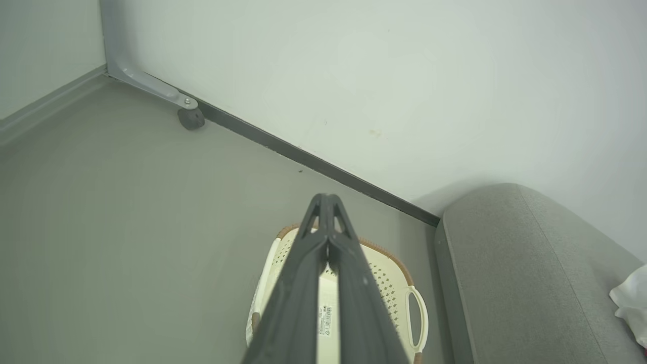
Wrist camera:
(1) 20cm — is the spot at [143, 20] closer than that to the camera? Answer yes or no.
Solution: No.
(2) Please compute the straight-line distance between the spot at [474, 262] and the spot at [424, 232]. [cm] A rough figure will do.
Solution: Approximately 26cm.
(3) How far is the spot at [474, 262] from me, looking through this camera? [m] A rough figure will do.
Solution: I'd say 0.58m.
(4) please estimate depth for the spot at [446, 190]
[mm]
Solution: That's 743mm.
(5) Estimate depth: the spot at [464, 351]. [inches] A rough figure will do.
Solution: It's 20in away.
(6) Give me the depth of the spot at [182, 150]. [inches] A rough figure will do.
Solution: I'd estimate 23in.
